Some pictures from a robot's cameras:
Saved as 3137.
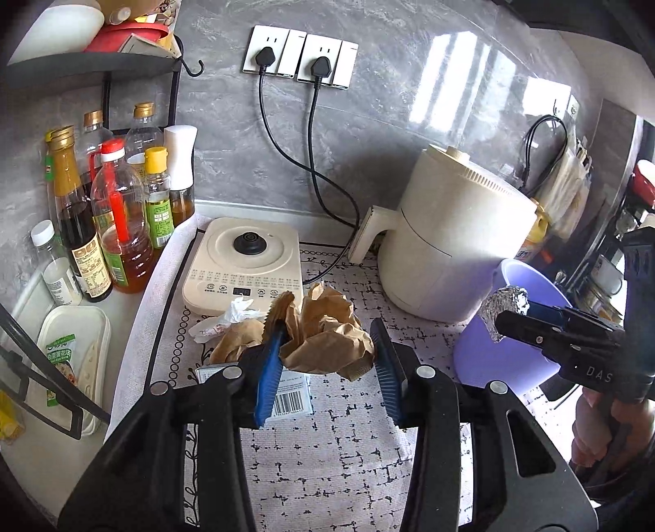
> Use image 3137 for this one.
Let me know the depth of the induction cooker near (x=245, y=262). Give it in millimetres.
375 mm
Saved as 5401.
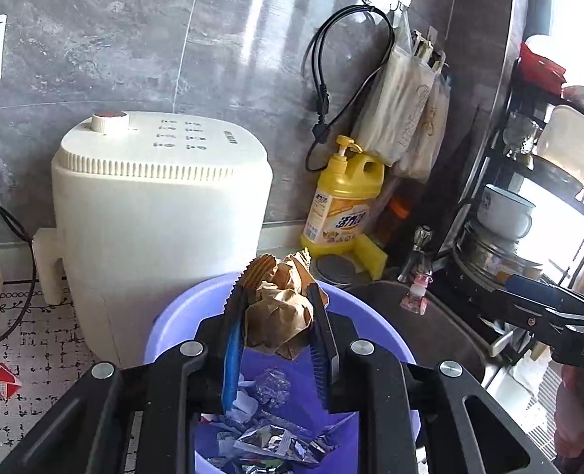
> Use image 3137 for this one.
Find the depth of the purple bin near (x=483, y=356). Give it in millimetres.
271 mm
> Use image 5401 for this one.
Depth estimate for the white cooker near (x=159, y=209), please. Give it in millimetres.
189 mm
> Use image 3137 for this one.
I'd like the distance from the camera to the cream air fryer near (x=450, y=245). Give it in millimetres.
316 mm
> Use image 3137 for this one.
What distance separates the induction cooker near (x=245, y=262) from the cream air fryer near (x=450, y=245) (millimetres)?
301 mm
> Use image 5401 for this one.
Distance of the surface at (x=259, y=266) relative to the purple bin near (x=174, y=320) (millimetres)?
105 mm
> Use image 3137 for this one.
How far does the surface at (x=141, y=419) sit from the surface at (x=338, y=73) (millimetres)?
452 mm
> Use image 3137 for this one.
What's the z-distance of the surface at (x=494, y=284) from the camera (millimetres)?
270 mm
